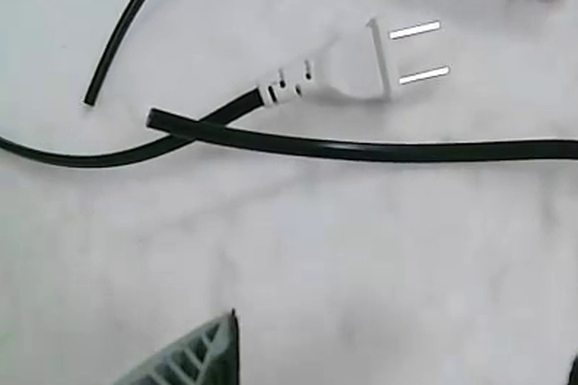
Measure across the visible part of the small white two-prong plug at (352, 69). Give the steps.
Real size ≈ 1.7 cm
Opposite edges: (351, 32), (354, 99)
Apparent size = √((354 − 351)² + (99 − 32)²) = 67 px
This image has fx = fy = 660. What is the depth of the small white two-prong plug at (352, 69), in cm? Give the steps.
Depth = focal length × real size ÷ apparent size = 660 × 1.7 ÷ 67 = 16.7 cm
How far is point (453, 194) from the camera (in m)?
0.16
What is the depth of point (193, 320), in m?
0.17
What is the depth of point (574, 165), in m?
0.16
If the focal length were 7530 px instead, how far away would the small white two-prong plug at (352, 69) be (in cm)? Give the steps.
Depth = focal length × real size ÷ apparent size = 7530 × 1.7 ÷ 67 = 191.1 cm
